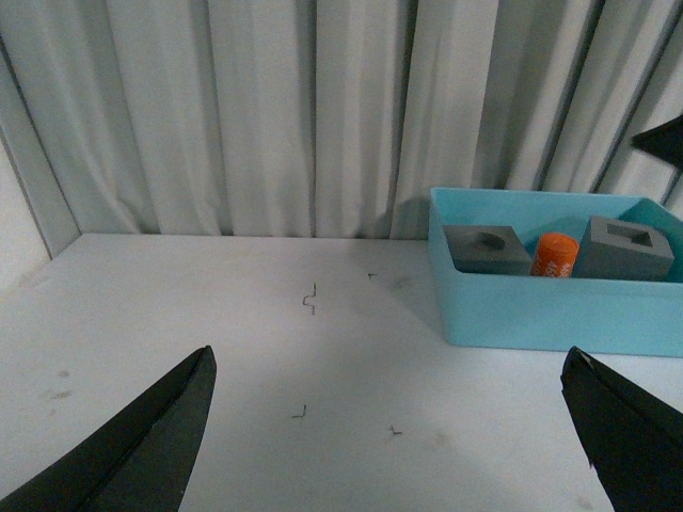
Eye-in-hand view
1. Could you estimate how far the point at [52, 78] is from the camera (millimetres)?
about 544 mm
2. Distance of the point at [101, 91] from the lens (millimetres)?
about 570 mm
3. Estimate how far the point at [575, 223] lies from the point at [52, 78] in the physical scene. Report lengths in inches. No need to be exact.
about 29 in
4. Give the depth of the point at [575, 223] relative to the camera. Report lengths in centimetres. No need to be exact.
about 63 cm
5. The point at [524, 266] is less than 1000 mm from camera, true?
yes
